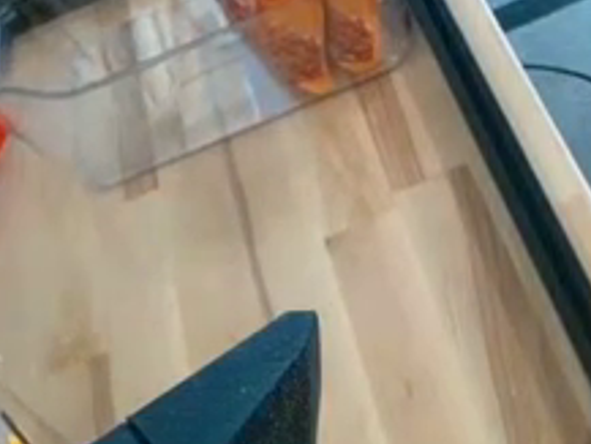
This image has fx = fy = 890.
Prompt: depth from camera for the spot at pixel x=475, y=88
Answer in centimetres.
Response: 50.2

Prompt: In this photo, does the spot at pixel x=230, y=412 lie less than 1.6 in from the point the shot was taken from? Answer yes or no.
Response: No.

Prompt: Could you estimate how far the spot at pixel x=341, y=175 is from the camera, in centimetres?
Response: 50.8

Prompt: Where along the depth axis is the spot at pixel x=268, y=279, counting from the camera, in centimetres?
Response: 48.8

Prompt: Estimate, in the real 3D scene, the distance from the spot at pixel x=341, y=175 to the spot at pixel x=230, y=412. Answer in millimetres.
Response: 432

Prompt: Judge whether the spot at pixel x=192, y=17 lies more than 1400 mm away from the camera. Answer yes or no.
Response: No.

